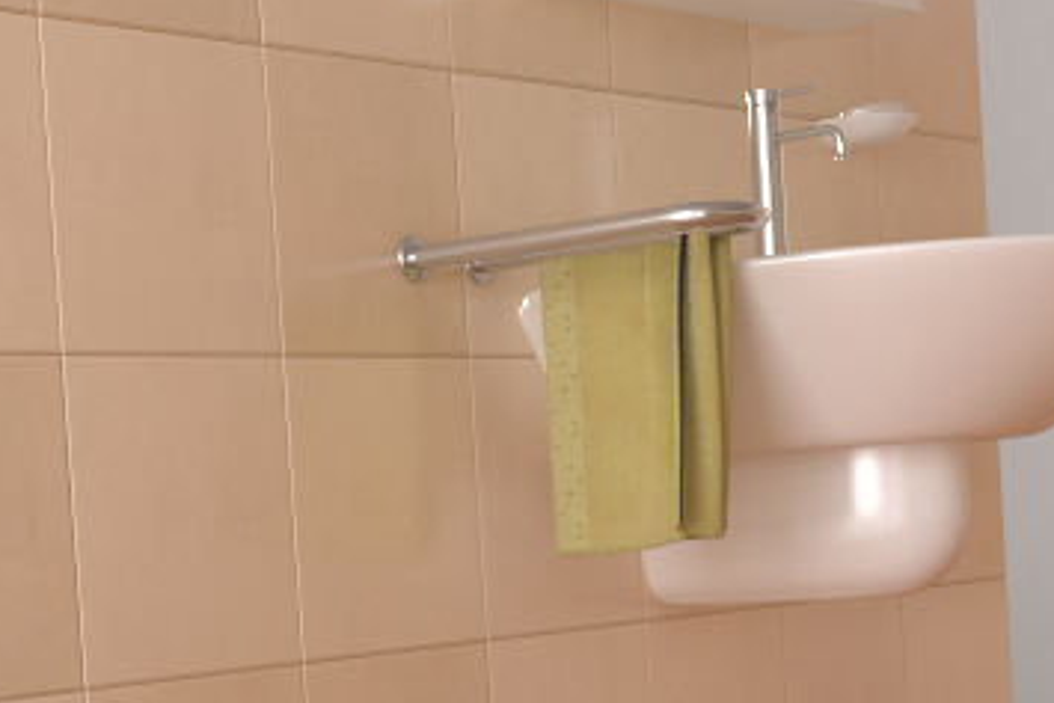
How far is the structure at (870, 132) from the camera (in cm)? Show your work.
Opposite edges: (815, 132), (902, 104)
True span ≈ 10.2 cm
Span in the image = sqrt((902 - 815)^2 + (132 - 104)^2) = 91 px
Focal length ≈ 2630 px
Distance = focal length * true span / span in the image = 2630 * 10.2 / 91 = 294.8 cm
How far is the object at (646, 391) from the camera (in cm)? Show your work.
Opposite edges: (633, 248), (646, 549)
True span ≈ 27.1 cm
Span in the image = sqrt((646 - 633)^2 + (549 - 248)^2) = 301 px
Distance = focal length * true span / span in the image = 2630 * 27.1 / 301 = 236.8 cm
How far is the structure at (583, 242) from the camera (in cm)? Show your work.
Opposite edges: (399, 265), (766, 220)
True span ≈ 32.8 cm
Span in the image = sqrt((766 - 399)^2 + (265 - 220)^2) = 370 px
Distance = focal length * true span / span in the image = 2630 * 32.8 / 370 = 233.1 cm
